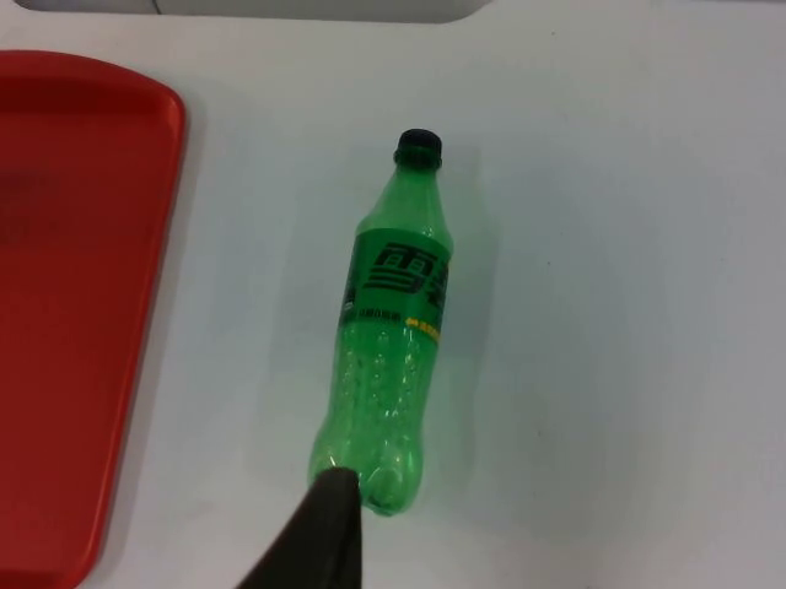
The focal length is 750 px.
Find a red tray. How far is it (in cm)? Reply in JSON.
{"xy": [91, 146], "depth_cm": 54.7}
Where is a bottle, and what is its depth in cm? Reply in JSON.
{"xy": [397, 282], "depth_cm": 42.4}
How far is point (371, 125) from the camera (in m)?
0.541
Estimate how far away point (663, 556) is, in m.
0.416
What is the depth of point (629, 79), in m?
0.541
